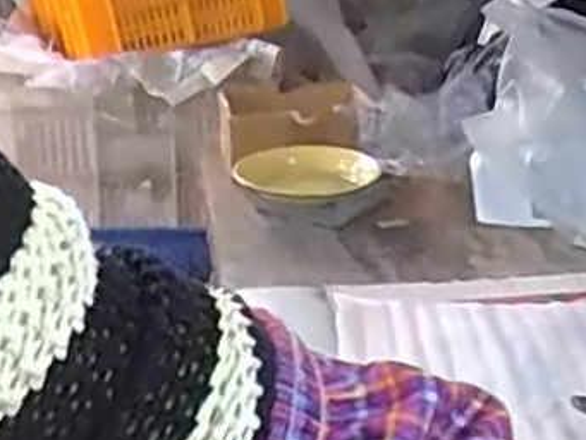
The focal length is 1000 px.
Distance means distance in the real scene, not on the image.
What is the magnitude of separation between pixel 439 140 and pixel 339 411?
790mm

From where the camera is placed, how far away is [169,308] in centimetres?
26.3

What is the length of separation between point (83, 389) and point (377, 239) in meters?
0.663

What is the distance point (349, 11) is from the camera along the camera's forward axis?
2.050 m

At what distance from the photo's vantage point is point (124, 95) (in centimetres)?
146.0

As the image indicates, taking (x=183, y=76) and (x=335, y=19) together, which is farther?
(x=335, y=19)

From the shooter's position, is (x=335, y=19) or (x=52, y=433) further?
(x=335, y=19)

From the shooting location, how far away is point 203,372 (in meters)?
0.257

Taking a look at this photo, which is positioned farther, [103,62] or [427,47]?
[427,47]

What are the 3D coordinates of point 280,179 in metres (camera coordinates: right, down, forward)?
(-0.011, -0.037, 0.913)

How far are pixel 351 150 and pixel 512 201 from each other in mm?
171

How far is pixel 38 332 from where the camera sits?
0.789 ft

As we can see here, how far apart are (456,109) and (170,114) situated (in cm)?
53.6

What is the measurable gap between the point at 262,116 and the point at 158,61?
0.345 m

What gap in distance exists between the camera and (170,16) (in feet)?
5.030

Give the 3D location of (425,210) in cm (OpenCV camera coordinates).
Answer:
(12.9, -0.9, 97.4)

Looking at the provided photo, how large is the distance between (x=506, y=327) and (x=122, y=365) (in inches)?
21.26

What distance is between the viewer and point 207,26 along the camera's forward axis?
60.96 inches

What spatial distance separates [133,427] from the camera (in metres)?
0.247

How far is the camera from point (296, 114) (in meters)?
1.085

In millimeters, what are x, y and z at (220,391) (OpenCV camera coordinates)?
(-18, 44, 259)

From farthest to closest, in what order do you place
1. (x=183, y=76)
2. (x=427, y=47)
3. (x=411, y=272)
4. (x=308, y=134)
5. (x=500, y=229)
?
(x=427, y=47)
(x=183, y=76)
(x=308, y=134)
(x=500, y=229)
(x=411, y=272)

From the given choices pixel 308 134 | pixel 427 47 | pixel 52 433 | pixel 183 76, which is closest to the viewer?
pixel 52 433
